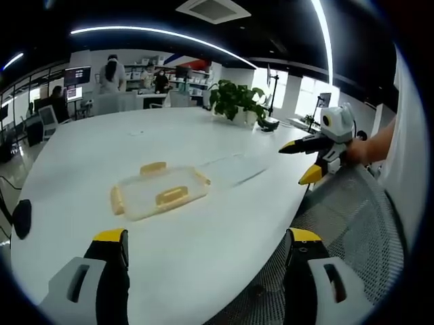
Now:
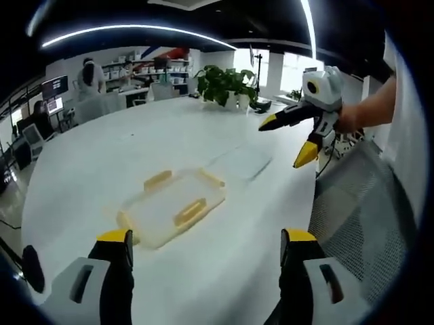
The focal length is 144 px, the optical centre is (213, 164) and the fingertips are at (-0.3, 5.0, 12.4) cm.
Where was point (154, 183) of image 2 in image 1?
[149, 170]
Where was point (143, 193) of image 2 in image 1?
[138, 177]
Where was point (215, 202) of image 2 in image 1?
[197, 194]
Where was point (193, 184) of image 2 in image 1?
[183, 177]
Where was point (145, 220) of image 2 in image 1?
[133, 197]
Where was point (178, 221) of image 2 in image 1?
[158, 200]
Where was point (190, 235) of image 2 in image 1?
[167, 215]
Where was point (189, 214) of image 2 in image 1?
[169, 197]
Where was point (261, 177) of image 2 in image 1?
[247, 184]
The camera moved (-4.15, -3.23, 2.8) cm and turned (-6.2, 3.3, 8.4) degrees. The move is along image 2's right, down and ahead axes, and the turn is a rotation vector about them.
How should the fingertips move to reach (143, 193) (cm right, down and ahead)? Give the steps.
Same point in image 1: (138, 177)
Lens distortion: small
Corrected for the turn = (138, 177) rotated by (6.2, -3.3, -8.4) degrees = (129, 173)
Disparity in y = 173 - 193 = -20 px
Pixels from centre = 173 - 164 = 9 px
Depth = (focal length · move down - pixels from centre · move ahead) / disparity = (144 · (-3.23) - 9 · 2.8) / (-20) = (-465.12 - 25.2) / (-20) = -490.32 / (-20) = 24.5 cm
Right of the camera ≈ -13.3 cm
Down from the camera ≈ 5.6 cm
From the fingertips = (right, down, depth) - fingertips = (-13.3, 5.6, 24.5) - (-0.3, 5.0, 12.4) = (-13.0, 0.6, 12.1) cm
Between the fingers? no
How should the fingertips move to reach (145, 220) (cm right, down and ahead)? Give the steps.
Same point in image 1: (133, 197)
Lens distortion: significant, but it mostly cancels in the depth
Corrected for the turn = (133, 197) rotated by (6.2, -3.3, -8.4) degrees = (129, 194)
Disparity in y = 194 - 220 = -26 px
Pixels from centre = 194 - 164 = 30 px
Depth = (focal length · move down - pixels from centre · move ahead) / disparity = (144 · (-3.23) - 30 · 2.8) / (-26) = (-465.12 - 84) / (-26) = -549.12 / (-26) = 21.1 cm
Right of the camera ≈ -11.5 cm
Down from the camera ≈ 9.5 cm
From the fingertips = (right, down, depth) - fingertips = (-11.5, 9.5, 21.1) - (-0.3, 5.0, 12.4) = (-11.2, 4.5, 8.7) cm
Between the fingers? no
